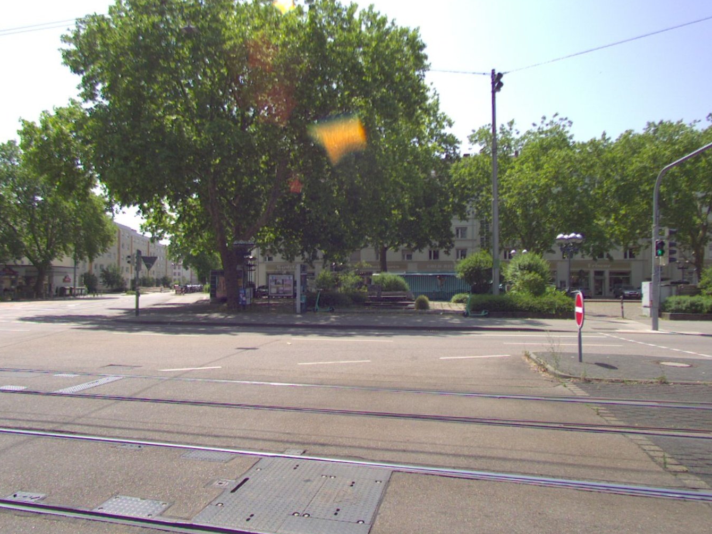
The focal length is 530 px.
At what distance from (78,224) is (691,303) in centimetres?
6063

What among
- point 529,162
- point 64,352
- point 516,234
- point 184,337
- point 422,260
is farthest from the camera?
point 422,260

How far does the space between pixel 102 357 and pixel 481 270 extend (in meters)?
34.0

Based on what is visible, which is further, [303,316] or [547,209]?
[547,209]

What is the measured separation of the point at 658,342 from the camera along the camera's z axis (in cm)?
1466

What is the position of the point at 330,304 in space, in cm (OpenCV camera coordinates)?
(-152, 213, 3134)

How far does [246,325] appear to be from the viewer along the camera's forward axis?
20942 mm

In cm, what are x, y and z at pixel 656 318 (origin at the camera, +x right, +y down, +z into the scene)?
(1241, 207, 2312)

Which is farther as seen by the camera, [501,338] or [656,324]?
[656,324]

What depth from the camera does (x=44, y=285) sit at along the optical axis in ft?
233

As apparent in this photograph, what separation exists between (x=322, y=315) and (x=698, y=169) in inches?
1776

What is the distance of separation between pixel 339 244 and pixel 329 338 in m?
22.8

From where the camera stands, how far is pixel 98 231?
64435 mm

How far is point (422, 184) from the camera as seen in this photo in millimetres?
54300

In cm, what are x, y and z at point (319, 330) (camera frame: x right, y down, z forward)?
(-130, 220, 1866)

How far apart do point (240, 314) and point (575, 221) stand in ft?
118

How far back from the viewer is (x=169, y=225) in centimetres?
5060

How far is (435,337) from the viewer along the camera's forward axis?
16.2 metres

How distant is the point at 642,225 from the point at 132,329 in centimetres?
5891

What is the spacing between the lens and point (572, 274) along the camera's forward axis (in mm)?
74923

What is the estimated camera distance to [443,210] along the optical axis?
195 feet

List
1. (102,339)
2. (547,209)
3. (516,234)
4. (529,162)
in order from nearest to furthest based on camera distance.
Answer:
(102,339) → (547,209) → (529,162) → (516,234)

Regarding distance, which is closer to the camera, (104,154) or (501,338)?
(501,338)
